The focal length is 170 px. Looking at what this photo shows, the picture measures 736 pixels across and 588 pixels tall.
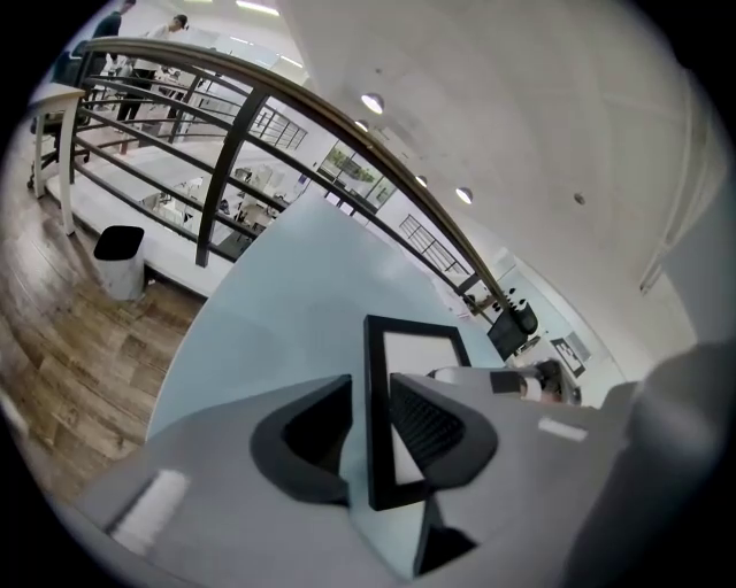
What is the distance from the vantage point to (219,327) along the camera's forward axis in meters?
0.100

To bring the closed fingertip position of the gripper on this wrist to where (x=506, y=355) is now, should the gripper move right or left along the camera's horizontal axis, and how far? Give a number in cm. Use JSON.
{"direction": "right", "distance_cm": 120.8}

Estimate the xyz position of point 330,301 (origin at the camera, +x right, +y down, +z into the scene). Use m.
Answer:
(-0.047, 0.013, 0.207)

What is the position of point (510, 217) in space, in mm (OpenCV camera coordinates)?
(3509, -1844, 3429)

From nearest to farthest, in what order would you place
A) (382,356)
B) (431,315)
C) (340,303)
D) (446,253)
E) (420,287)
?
1. (382,356)
2. (340,303)
3. (431,315)
4. (420,287)
5. (446,253)

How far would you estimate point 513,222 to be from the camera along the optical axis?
3.349m

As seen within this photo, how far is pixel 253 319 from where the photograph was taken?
124mm

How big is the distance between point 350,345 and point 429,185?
7271 millimetres

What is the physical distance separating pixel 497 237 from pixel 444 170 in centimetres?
282.0

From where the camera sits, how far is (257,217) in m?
4.607

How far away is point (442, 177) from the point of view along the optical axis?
201.06 inches

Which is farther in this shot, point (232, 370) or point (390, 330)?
point (390, 330)

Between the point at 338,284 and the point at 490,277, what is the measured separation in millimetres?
1143

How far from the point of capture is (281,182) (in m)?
5.421

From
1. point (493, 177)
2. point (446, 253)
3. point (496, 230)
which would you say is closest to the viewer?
point (493, 177)

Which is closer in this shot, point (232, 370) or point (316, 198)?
point (232, 370)

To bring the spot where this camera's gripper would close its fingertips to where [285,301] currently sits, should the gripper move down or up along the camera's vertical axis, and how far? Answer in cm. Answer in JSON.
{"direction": "up", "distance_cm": 4.3}

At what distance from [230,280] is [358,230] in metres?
0.426

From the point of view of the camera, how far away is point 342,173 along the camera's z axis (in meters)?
5.748

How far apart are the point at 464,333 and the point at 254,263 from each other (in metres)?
0.610

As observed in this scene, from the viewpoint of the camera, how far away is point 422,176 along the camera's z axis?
5.539 metres

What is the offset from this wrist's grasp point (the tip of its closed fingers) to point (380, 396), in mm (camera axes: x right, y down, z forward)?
(-1, 22, 1)

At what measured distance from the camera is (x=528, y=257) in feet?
10.098

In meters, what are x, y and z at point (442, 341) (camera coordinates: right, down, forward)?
(0.074, 0.052, 0.166)

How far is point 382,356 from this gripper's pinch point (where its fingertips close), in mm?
24

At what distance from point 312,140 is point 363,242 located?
6.886 metres

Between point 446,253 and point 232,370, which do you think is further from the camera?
point 446,253
